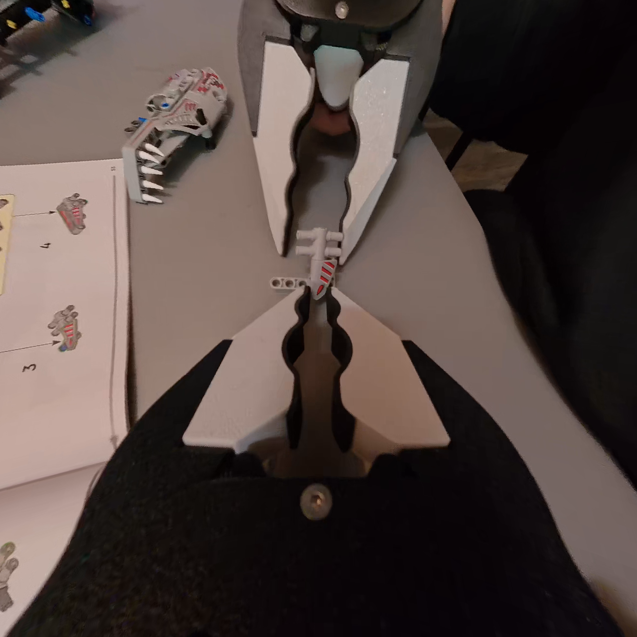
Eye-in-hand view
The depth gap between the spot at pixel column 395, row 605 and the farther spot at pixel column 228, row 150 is 0.164 m.
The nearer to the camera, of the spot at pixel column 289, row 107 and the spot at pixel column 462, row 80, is the spot at pixel column 289, row 107.
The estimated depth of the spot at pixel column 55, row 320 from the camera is 0.144 m.
